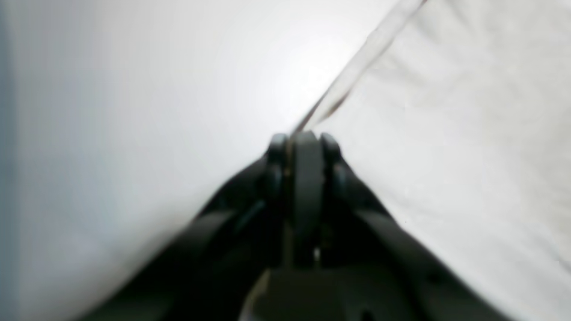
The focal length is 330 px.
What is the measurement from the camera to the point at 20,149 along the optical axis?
186mm

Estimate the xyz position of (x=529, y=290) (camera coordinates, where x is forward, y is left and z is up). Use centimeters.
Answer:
(24.1, -18.9, -10.1)

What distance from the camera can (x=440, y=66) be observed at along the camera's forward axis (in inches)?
9.74

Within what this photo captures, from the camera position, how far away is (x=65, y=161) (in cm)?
19.0

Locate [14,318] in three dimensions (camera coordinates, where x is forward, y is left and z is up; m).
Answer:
(0.176, 0.146, -0.085)

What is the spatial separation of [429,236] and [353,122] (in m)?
0.10

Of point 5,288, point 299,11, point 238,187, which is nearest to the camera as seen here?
point 238,187

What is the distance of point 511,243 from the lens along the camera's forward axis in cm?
24.2

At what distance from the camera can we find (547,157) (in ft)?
0.85

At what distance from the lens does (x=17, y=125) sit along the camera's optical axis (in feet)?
0.61

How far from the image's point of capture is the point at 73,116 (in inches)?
7.61

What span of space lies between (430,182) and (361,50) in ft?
0.35

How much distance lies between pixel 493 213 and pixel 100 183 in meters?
0.27

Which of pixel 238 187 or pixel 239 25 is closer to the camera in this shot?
pixel 238 187

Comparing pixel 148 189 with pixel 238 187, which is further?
pixel 148 189

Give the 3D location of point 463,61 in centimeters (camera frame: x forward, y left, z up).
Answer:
(25.2, -13.9, 7.7)

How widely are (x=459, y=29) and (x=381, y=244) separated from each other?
0.25m

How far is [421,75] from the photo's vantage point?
0.24 m

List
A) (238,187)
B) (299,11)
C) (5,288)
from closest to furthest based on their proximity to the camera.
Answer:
(238,187) → (5,288) → (299,11)

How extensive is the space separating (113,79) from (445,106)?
0.23 m

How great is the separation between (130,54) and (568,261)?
361 millimetres

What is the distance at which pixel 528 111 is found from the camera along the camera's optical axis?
26.0 centimetres

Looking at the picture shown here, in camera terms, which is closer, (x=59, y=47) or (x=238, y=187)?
(x=238, y=187)
